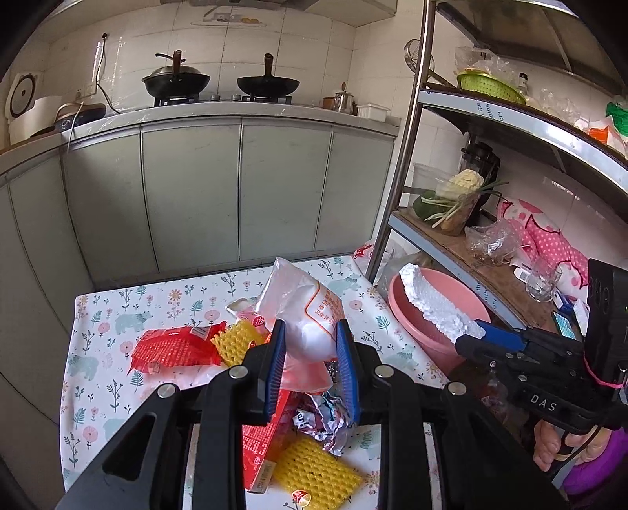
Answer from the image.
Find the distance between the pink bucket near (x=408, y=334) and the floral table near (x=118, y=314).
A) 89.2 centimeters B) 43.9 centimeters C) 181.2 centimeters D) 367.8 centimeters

B) 43.9 centimeters

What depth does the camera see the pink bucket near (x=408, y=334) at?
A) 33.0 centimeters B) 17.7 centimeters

A) 33.0 centimeters

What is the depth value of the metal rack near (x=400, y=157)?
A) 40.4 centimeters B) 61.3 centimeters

B) 61.3 centimeters

